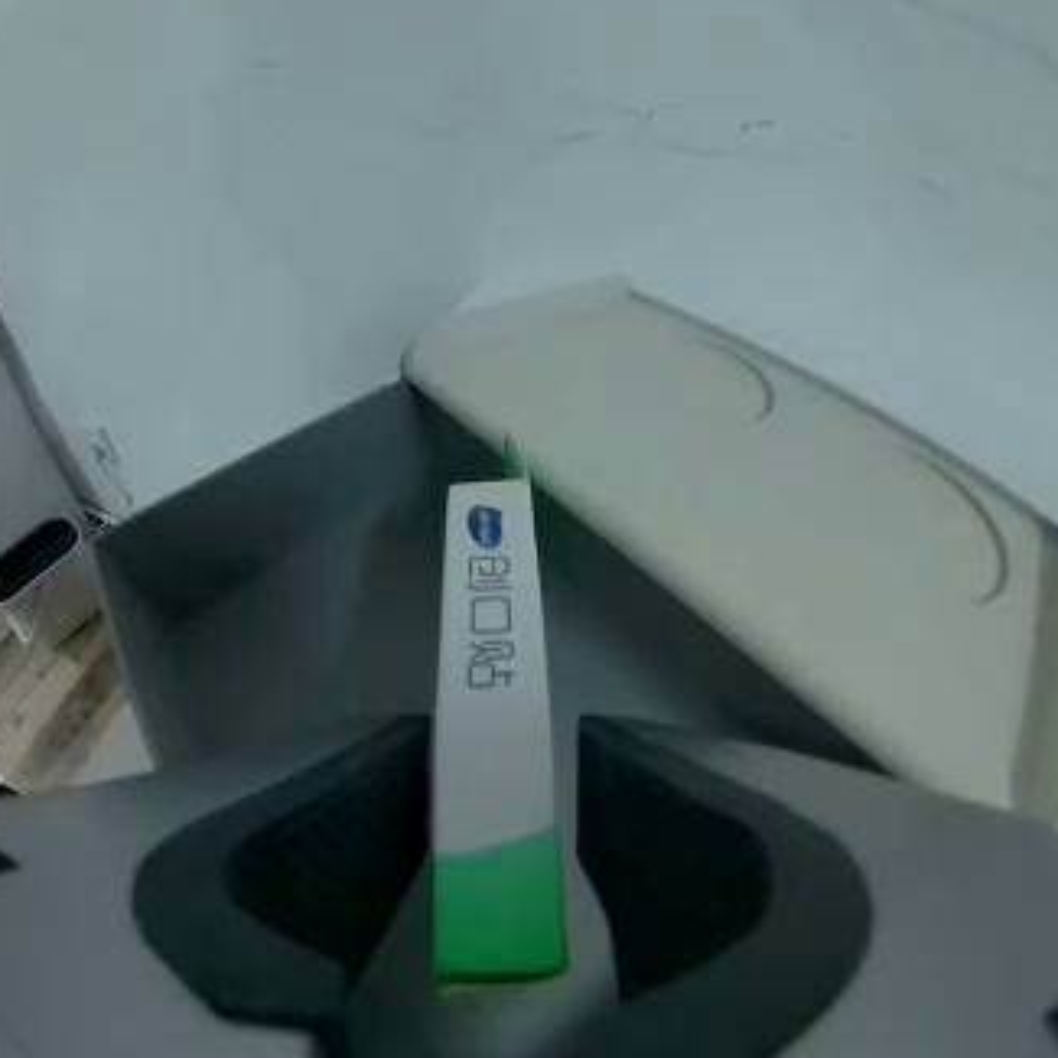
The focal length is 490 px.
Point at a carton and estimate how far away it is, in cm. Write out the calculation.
Pixel: (496, 695)
Edges: (433, 730), (551, 728)
Apparent size = √((551 - 433)² + (730 - 728)²) = 118 px
True size ≈ 2.4 cm
Distance = focal length × true size / apparent size = 490 × 2.4 / 118 = 10.0 cm
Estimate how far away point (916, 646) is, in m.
0.100
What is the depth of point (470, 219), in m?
0.415
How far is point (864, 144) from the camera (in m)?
0.279
